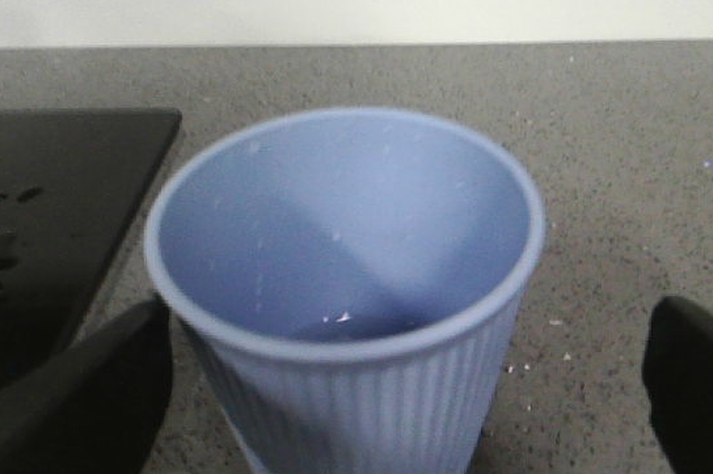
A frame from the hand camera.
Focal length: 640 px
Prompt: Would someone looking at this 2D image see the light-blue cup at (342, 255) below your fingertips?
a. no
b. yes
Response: a

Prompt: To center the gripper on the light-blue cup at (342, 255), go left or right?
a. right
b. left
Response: b

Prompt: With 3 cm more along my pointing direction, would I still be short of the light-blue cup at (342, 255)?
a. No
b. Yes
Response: b

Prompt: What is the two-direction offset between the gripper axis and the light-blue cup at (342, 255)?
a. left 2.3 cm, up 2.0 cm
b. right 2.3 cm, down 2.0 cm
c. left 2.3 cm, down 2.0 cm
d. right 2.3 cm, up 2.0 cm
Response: c

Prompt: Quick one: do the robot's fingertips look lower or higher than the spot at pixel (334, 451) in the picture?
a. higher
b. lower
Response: a

